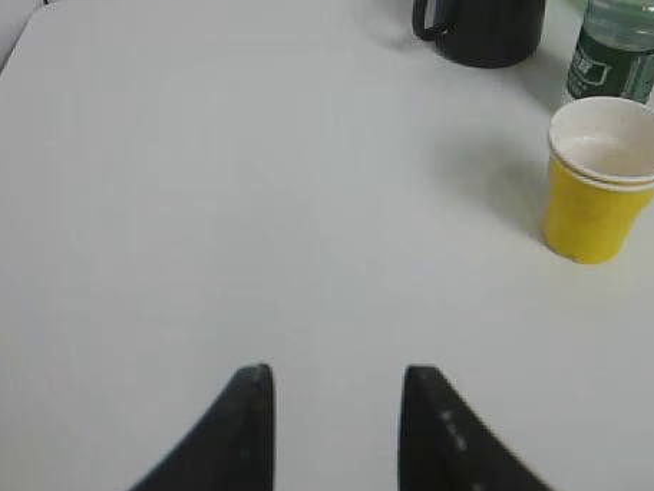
depth to the yellow cup at (608, 180)	0.383 m
the surface at (651, 440)-the surface at (597, 42) closer to camera	the surface at (651, 440)
the surface at (270, 358) compared to the surface at (159, 208), nearer	the surface at (270, 358)
Euclidean distance the yellow cup at (608, 180) to the surface at (441, 305)	0.116 m
measured distance the surface at (330, 366) to the surface at (159, 208)	0.173 m
the surface at (330, 366) camera distance	0.393 m
